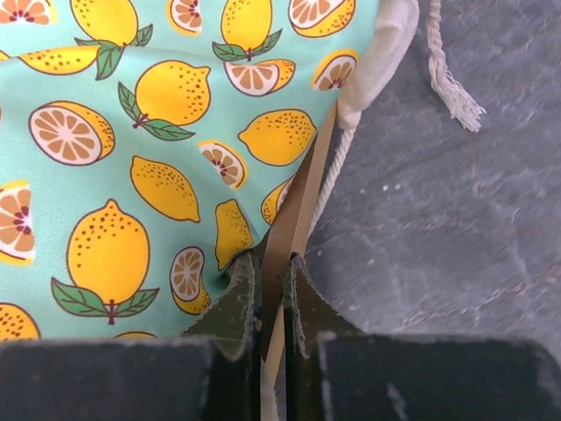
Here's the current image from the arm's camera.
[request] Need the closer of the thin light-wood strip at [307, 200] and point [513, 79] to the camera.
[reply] the thin light-wood strip at [307, 200]
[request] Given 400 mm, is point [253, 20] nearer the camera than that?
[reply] yes
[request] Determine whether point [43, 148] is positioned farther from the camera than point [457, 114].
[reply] no
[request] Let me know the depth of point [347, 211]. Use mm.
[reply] 242 mm
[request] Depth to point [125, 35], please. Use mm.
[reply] 174 mm
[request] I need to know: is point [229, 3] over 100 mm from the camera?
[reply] yes
